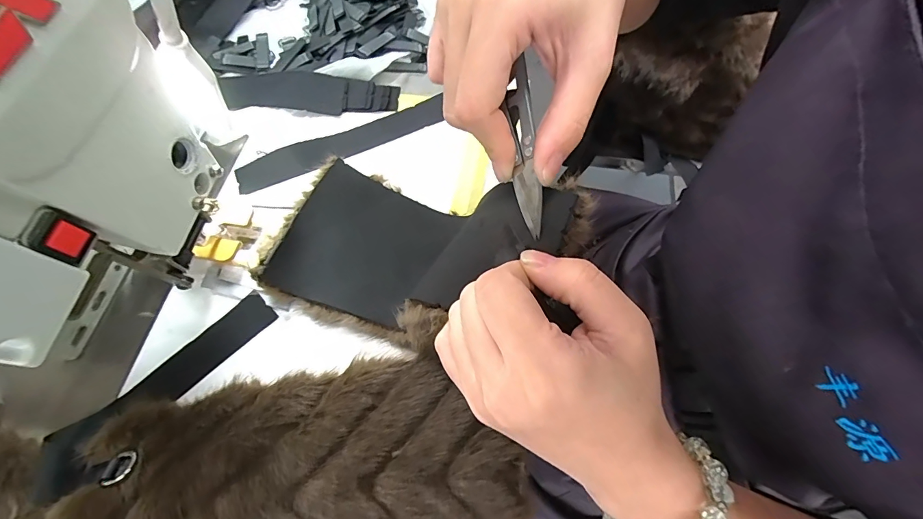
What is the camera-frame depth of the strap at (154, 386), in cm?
26.3
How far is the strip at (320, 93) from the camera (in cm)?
37.4
